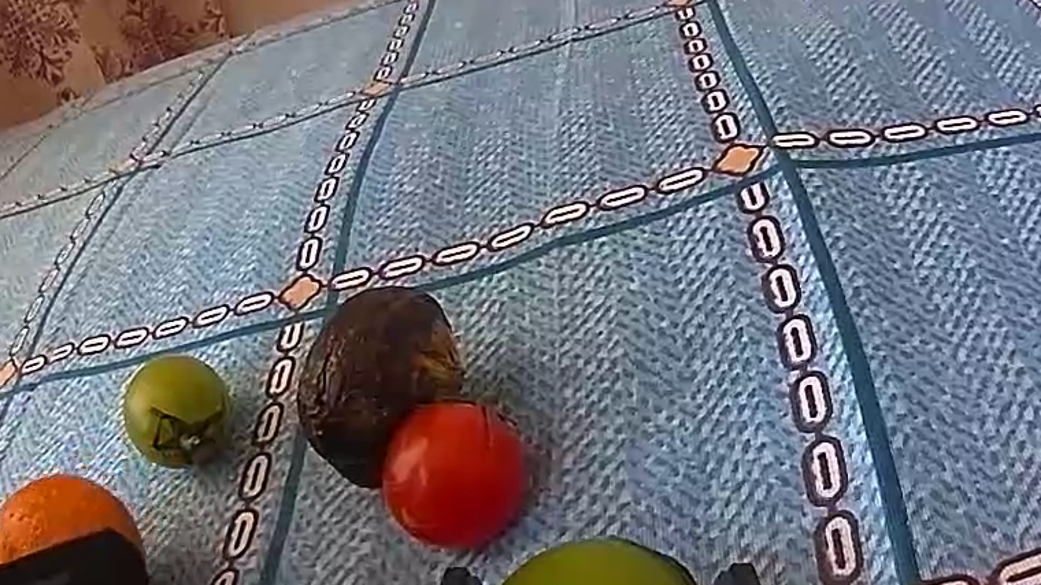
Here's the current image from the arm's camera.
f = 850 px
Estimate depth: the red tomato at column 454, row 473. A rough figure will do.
0.15 meters
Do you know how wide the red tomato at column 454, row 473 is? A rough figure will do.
0.03 meters
